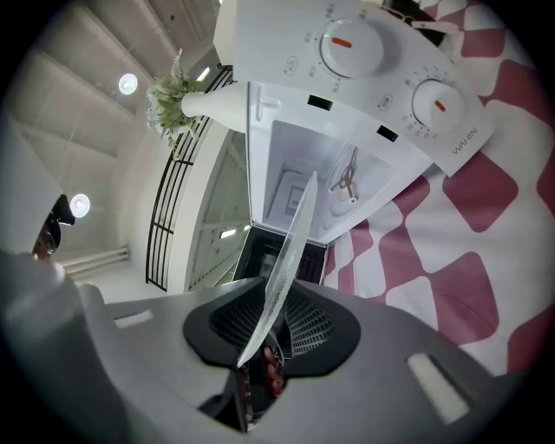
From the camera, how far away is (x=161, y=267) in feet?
8.116

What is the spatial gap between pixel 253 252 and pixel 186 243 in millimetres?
2752

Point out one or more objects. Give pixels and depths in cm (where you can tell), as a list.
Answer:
- roller hub (346, 179): 30.0 cm
- plate (285, 260)

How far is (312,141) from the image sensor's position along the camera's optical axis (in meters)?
0.386

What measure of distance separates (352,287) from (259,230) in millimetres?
268

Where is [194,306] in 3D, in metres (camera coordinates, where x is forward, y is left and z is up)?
(0.057, 0.046, -0.049)

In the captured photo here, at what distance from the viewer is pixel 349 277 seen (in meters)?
0.239

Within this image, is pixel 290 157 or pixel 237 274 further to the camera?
pixel 290 157

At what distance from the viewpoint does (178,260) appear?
92.47 inches

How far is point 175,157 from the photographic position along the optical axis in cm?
233.4

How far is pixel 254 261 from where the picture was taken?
348 mm

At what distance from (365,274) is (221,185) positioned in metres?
3.316

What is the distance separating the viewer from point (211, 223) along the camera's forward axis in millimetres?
3068

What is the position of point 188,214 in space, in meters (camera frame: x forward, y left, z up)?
(2.318, 1.800, 0.080)

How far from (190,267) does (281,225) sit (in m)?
3.222

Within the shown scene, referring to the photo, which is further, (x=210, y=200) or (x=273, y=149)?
(x=210, y=200)

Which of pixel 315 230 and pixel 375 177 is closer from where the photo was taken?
pixel 375 177

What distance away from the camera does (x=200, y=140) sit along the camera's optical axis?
239.4cm
